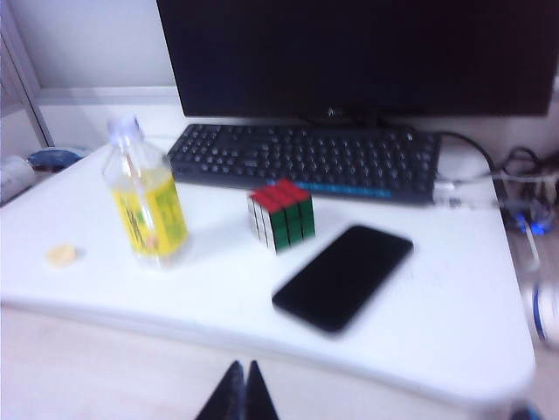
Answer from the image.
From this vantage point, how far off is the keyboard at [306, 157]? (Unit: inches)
About 23.9 in.
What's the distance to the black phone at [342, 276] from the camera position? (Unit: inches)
About 15.9 in.
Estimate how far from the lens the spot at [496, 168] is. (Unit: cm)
About 61.4 cm.
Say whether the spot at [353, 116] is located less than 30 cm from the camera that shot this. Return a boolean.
False
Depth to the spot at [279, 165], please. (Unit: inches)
About 23.9 in.
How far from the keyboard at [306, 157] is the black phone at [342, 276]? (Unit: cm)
About 25.1 cm.
